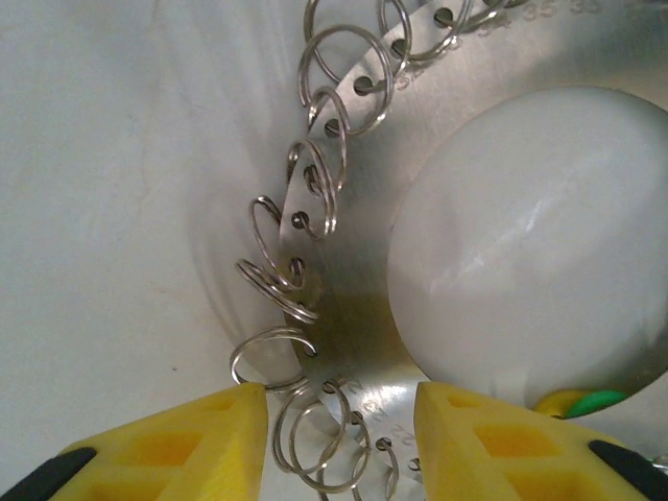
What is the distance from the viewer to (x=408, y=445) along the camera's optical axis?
12.1 cm

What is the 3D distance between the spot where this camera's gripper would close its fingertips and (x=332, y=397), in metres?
0.020

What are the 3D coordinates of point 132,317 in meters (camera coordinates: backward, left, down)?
(-0.106, 0.053, 0.018)

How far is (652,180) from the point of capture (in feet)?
0.349

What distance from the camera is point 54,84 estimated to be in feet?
0.300

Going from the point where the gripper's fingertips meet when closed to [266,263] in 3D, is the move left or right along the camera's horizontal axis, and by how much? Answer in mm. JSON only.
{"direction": "left", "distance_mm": 19}

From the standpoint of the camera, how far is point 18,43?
3.51 inches

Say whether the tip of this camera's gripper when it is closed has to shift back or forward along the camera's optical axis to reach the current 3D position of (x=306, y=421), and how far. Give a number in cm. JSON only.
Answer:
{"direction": "forward", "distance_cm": 2.3}

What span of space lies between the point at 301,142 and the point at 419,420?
0.068 meters

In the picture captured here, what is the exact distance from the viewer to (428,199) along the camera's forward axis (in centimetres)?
10.4

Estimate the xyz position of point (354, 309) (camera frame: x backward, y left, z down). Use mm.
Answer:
(-106, -5, 15)

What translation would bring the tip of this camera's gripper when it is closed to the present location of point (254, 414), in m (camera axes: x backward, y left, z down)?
(0.011, 0.018, -0.002)

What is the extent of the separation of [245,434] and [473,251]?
0.231ft

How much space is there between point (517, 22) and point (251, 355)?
10.5 centimetres

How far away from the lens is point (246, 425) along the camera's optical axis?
76 millimetres

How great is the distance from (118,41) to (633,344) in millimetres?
156

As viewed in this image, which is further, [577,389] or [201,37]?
[577,389]

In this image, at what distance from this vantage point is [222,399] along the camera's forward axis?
3.25 inches

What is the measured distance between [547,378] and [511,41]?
0.302 ft

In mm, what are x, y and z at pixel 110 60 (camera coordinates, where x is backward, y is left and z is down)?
(-91, 50, -43)

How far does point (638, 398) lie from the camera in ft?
0.401

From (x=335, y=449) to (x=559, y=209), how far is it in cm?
8.9

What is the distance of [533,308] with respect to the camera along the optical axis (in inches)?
4.45
